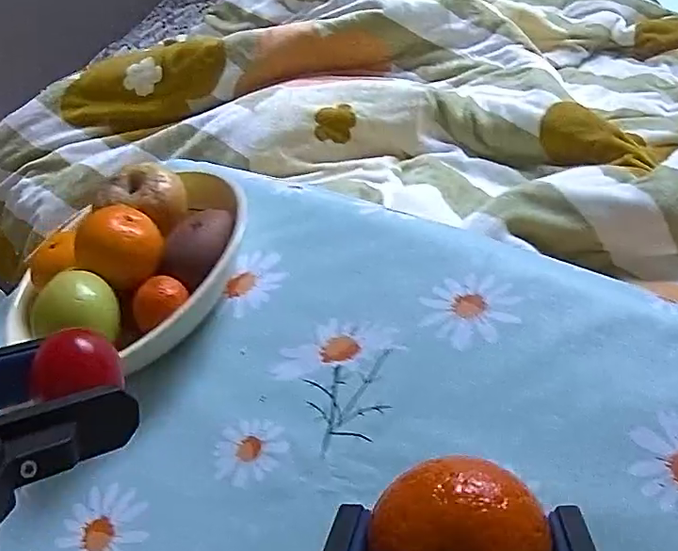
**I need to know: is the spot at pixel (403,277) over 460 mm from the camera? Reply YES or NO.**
NO

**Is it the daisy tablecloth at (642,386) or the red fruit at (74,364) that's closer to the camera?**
The red fruit

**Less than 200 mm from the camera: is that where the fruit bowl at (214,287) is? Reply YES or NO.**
NO

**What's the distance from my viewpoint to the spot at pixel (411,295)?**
332 mm

